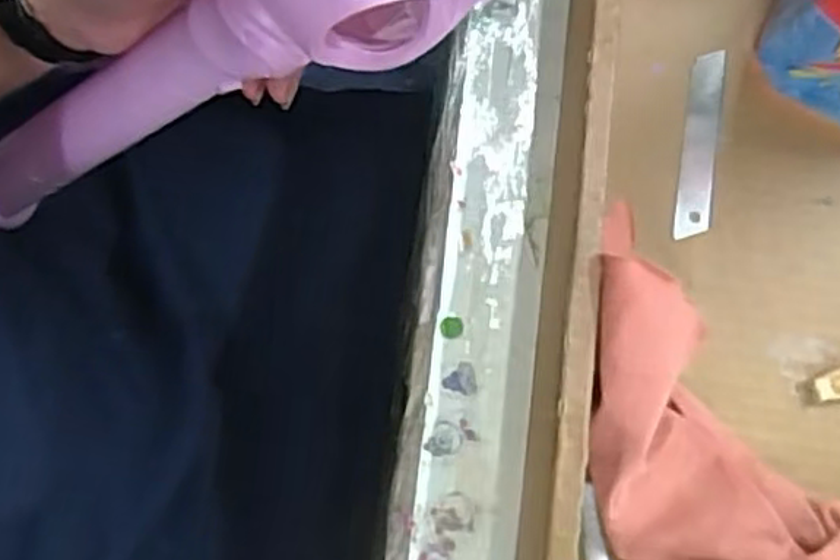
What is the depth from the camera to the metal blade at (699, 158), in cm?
44.0
